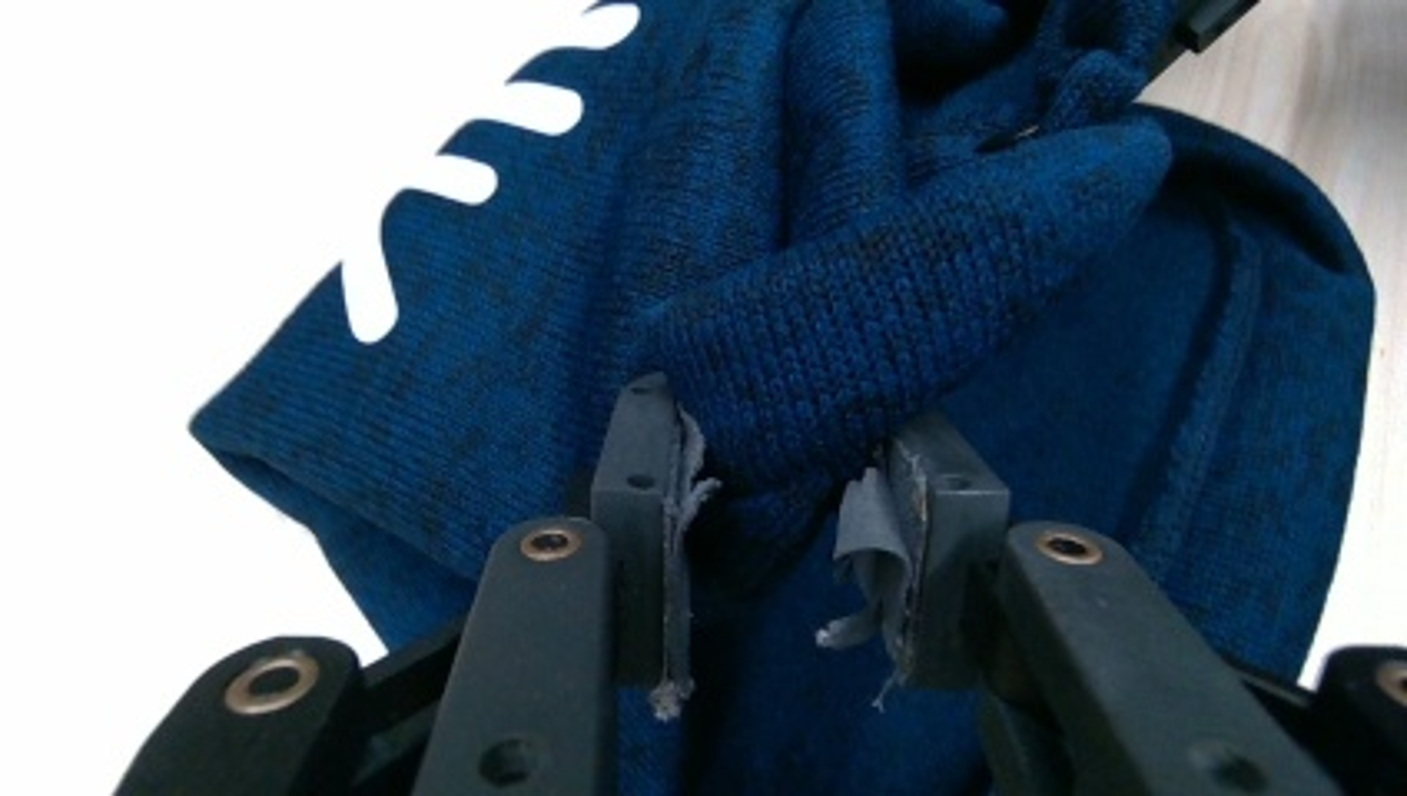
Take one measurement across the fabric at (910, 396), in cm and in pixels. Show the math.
Physical span ≈ 24.2 cm
Opposite edges: (217, 396), (1362, 396)
Apparent span = 1362 - 217 = 1145 px
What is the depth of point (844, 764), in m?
0.13
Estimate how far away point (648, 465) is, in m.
0.08
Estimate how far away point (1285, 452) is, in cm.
14.7
